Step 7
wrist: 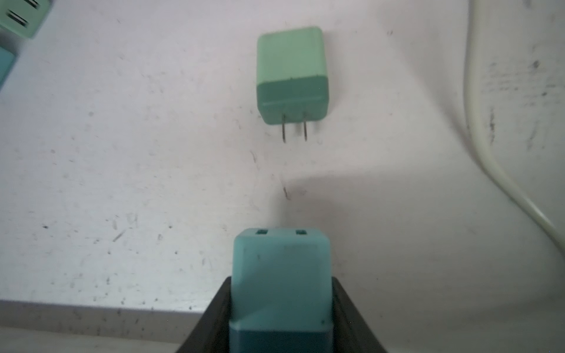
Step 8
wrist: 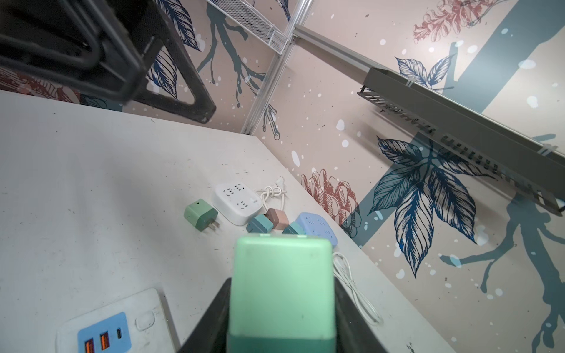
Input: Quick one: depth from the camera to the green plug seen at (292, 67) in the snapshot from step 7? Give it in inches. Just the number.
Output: 4.4
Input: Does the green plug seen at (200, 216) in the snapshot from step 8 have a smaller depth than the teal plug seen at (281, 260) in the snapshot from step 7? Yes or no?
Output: no
